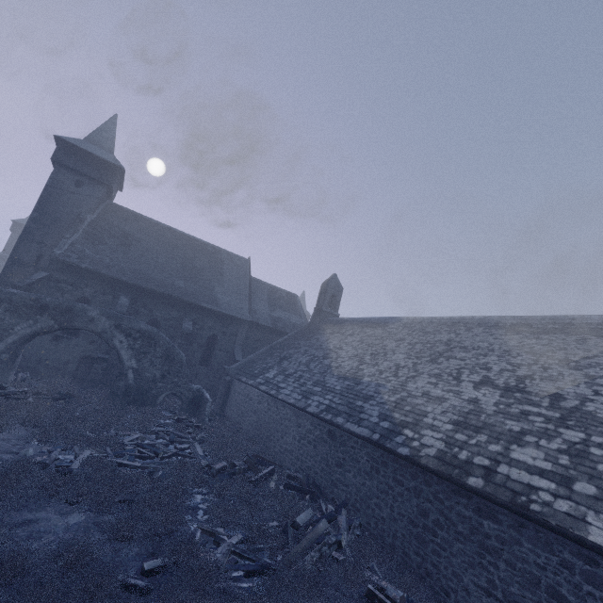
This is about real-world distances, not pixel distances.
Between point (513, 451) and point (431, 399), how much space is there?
312 centimetres

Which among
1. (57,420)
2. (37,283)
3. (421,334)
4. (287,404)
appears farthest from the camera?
(37,283)

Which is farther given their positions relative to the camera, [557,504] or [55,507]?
[55,507]

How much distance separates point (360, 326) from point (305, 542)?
561 inches

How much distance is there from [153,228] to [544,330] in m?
26.3

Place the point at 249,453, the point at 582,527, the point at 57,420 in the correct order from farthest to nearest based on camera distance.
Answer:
the point at 249,453, the point at 57,420, the point at 582,527

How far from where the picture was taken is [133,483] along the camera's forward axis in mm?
8406

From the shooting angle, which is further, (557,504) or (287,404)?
(287,404)

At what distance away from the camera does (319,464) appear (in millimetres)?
11508

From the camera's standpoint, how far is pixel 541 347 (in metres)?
11.0

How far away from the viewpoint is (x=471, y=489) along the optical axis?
22.8 feet

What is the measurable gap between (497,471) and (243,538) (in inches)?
249

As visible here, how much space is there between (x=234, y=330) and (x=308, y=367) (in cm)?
927

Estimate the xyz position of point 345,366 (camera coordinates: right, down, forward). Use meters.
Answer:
(2.25, 3.32, 15.50)

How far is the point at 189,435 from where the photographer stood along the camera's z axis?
14359 mm

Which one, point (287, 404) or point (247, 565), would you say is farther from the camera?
point (287, 404)

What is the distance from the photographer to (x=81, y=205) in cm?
2148

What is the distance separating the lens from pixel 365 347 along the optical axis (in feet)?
55.0

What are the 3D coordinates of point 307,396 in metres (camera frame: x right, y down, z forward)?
(0.29, 4.43, 14.11)

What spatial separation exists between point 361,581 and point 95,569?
5304mm

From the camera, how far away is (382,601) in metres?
5.96

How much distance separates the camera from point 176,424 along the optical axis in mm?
15297

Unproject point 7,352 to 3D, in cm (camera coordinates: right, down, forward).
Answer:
(-1389, 242, 1422)
